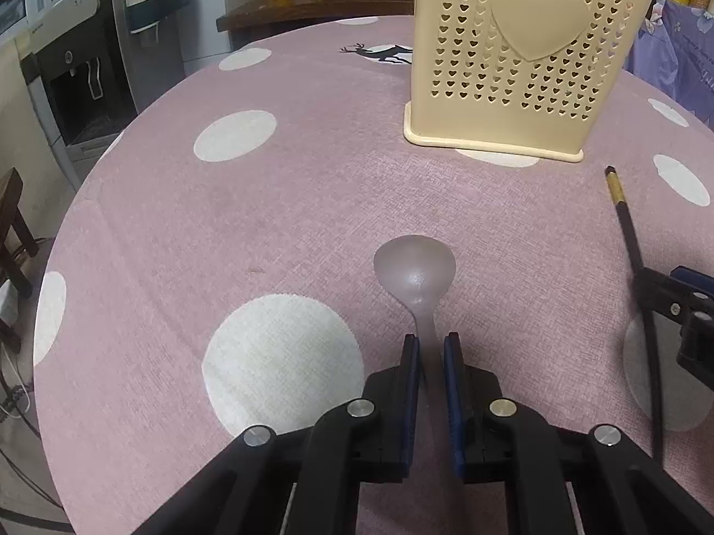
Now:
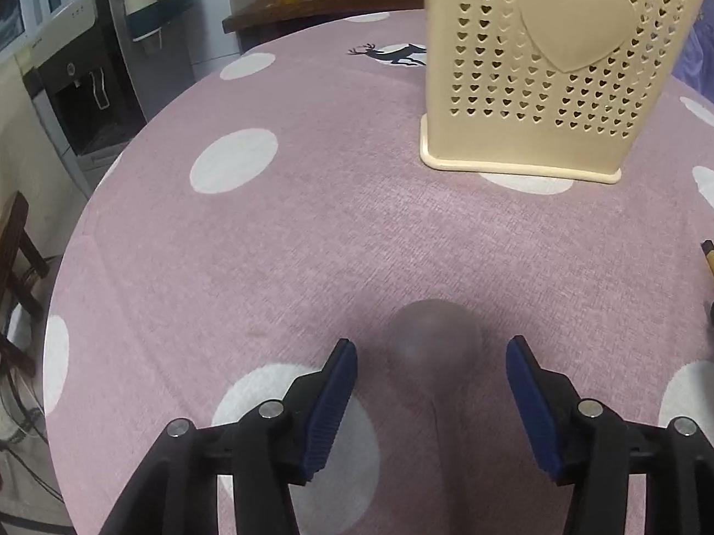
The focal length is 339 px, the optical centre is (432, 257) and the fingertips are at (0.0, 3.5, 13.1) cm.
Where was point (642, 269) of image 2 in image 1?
[602, 229]
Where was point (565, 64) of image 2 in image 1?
[529, 54]
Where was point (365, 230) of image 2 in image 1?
[354, 190]
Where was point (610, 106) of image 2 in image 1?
[570, 91]
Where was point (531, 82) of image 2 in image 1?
[500, 69]
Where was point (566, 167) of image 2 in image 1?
[533, 146]
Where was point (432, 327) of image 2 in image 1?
[413, 254]
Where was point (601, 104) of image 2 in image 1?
[562, 89]
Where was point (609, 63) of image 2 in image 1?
[567, 53]
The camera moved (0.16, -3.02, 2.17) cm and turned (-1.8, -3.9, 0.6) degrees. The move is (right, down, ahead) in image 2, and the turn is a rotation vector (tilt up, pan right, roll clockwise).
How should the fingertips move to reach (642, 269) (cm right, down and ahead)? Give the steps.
In image 1: (602, 229)
Lens distortion: too large to triangulate
Depth by eye ≈ 15.6 cm
Right of the camera ≈ 11.3 cm
Down from the camera ≈ 0.6 cm
Offset = (right, down, depth) - fingertips = (11.3, 0.6, 15.6) - (0.0, 3.5, 13.1) = (11.3, -2.9, 2.5) cm
Would closing now pinch that exact spot? no
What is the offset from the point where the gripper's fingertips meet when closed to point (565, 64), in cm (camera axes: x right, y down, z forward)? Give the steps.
In image 1: (529, 54)
Lens distortion: too large to triangulate
Depth by eye ≈ 13.2 cm
Right of the camera ≈ 6.3 cm
Down from the camera ≈ -9.1 cm
Offset = (right, down, depth) - fingertips = (6.3, -9.1, 13.2) - (0.0, 3.5, 13.1) = (6.3, -12.6, 0.1) cm
Would closing now pinch that exact spot? no
